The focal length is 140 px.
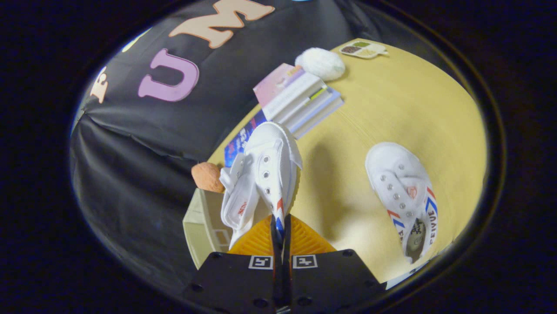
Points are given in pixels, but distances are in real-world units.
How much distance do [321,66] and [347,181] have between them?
1.063ft

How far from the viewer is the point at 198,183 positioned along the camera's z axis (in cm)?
47.4

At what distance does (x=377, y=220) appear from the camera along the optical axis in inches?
7.38

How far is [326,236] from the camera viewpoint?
23.5cm

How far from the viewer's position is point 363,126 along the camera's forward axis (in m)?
0.252

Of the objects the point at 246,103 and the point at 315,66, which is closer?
the point at 315,66

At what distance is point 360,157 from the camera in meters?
0.243

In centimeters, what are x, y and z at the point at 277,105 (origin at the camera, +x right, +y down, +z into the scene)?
(-0.9, -14.7, 29.8)

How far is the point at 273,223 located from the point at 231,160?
0.381m

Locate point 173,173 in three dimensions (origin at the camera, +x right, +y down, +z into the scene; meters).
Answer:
(-0.624, 0.070, 0.647)

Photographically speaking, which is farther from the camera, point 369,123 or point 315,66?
point 315,66

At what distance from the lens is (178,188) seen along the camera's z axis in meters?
0.626

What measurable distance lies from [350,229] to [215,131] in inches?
30.35

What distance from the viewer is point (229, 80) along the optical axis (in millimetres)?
503

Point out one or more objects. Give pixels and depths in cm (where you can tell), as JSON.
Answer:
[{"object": "small palette tray", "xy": [363, 49]}, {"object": "orange plush ball", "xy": [207, 177], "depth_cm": 46.4}, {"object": "blue booklet", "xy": [238, 142], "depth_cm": 47.1}, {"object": "yellow table", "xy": [391, 113], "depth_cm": 21.2}, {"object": "white fluffy ball", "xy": [320, 64], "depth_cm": 27.0}, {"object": "cream storage box", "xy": [200, 222], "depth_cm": 31.9}]

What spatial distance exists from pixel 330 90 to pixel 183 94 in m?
0.625

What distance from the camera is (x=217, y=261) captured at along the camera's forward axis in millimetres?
57

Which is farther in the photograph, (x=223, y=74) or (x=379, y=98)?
(x=223, y=74)
